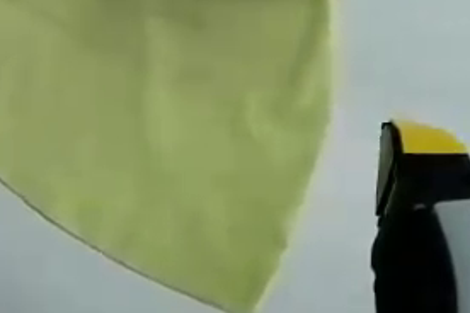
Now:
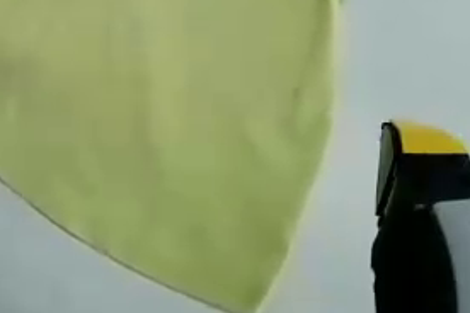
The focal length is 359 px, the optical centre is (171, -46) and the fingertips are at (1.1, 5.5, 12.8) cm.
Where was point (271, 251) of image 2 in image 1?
[268, 248]
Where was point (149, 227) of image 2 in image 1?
[142, 222]
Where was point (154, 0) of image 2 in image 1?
out of view
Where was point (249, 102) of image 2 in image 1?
[245, 94]
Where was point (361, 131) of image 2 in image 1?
[360, 123]
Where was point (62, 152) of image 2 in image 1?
[56, 146]
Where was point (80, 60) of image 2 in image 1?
[74, 52]
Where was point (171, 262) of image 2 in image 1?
[165, 259]
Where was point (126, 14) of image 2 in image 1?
[121, 5]
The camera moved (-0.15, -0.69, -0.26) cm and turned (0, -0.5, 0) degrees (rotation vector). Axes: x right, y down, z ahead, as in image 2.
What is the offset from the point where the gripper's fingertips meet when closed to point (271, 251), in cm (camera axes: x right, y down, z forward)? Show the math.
Match in image 1: (268, 248)
Lens distortion: too large to triangulate
Estimated depth ≈ 13.1 cm
Right of the camera ≈ 5.1 cm
Down from the camera ≈ 15.2 cm
Offset = (right, down, depth) - fingertips = (5.1, 15.2, 13.1) - (1.1, 5.5, 12.8) = (4.0, 9.7, 0.3) cm
Would closing now pinch that exact spot? no
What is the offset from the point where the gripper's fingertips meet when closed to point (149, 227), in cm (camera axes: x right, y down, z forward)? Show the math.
Match in image 1: (142, 222)
Lens distortion: too large to triangulate
Estimated depth ≈ 15.2 cm
Right of the camera ≈ -1.2 cm
Down from the camera ≈ 14.7 cm
Offset = (right, down, depth) - fingertips = (-1.2, 14.7, 15.2) - (1.1, 5.5, 12.8) = (-2.3, 9.2, 2.4) cm
Would closing now pinch that exact spot? no
